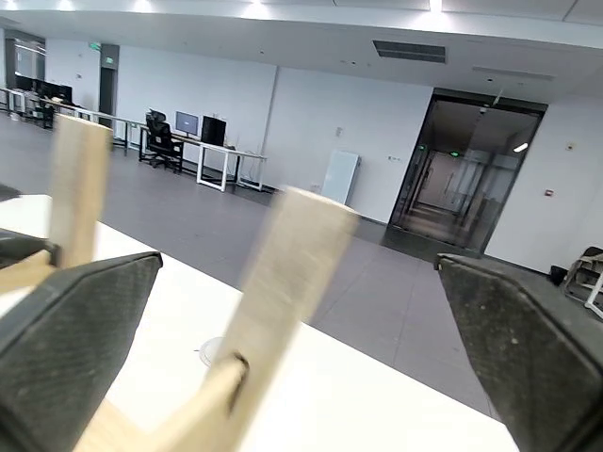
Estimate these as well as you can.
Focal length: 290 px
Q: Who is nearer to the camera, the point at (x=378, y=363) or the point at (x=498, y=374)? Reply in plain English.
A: The nearer one is the point at (x=498, y=374).
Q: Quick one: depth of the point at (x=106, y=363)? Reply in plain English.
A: Somewhere near 70 millimeters.
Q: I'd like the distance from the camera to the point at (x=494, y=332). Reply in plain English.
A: I'd say 69 millimeters.
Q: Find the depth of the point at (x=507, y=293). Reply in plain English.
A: Its depth is about 64 millimeters.
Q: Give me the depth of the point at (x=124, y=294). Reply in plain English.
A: Roughly 78 millimeters from the viewpoint.
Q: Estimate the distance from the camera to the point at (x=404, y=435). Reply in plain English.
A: The depth is 298 millimeters.
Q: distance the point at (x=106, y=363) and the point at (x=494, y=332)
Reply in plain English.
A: ~94 millimeters
